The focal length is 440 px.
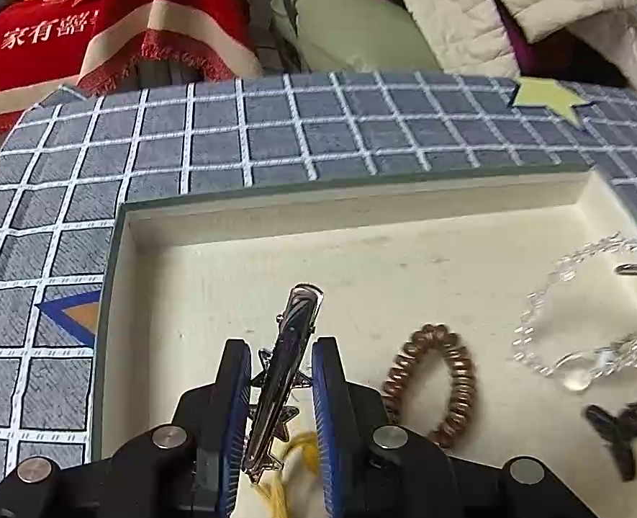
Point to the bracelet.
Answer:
(587, 315)

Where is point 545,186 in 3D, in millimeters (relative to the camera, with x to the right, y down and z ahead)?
(144, -43, 252)

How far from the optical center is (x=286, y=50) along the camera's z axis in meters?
0.745

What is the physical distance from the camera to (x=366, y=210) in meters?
0.235

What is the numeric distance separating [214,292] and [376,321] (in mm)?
78

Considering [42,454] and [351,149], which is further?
[351,149]

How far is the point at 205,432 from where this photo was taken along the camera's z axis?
0.082m

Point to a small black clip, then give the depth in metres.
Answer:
[623, 426], 0.154 metres

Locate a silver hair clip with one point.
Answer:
[288,358]

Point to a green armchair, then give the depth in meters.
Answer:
[355, 29], 0.587 meters

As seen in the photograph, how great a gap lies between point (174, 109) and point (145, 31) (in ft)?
1.666

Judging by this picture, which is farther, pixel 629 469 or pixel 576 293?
pixel 576 293

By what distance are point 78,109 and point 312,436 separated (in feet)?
1.025

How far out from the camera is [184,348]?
18.9 centimetres

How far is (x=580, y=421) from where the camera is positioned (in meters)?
0.173

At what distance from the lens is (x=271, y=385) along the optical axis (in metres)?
0.121

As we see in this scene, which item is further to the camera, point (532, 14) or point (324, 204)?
point (532, 14)

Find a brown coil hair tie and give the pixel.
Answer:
(432, 394)

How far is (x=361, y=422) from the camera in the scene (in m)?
0.088

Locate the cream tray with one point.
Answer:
[422,257]

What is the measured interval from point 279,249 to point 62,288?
0.118 metres

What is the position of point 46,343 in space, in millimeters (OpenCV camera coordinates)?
(-131, 43, 184)

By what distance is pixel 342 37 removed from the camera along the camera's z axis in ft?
1.917
